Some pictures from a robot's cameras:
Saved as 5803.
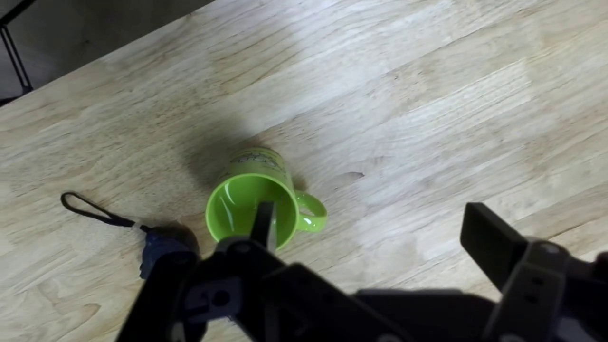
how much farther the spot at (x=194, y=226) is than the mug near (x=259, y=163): 8.9cm.
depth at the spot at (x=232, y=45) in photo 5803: 36.0cm.
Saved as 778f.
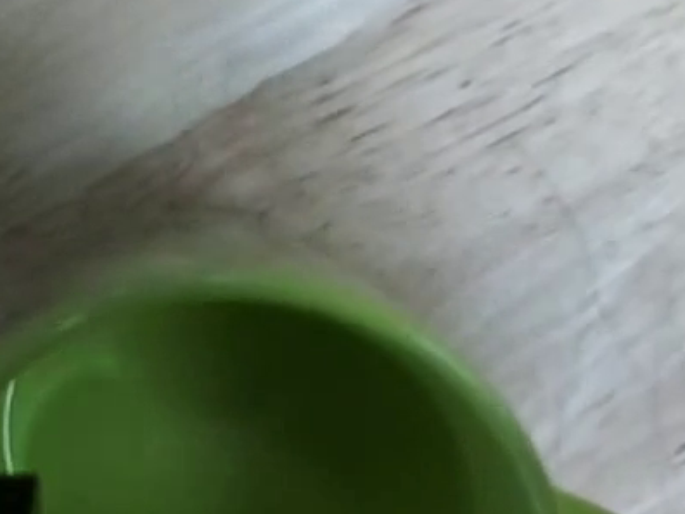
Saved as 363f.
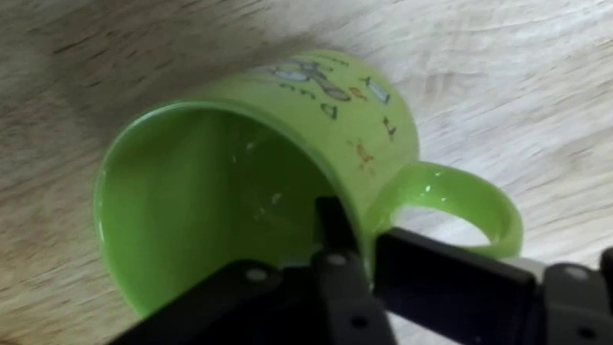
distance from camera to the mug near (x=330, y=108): 16.9cm.
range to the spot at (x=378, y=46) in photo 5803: 37.5cm.
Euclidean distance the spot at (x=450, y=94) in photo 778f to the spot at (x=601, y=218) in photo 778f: 3.7cm.
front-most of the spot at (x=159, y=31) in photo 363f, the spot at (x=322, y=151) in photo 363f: The spot at (x=322, y=151) in photo 363f.
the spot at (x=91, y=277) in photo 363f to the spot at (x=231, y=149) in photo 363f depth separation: 4.0cm.
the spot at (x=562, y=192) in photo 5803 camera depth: 45.9cm.
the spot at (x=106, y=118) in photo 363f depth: 24.9cm.
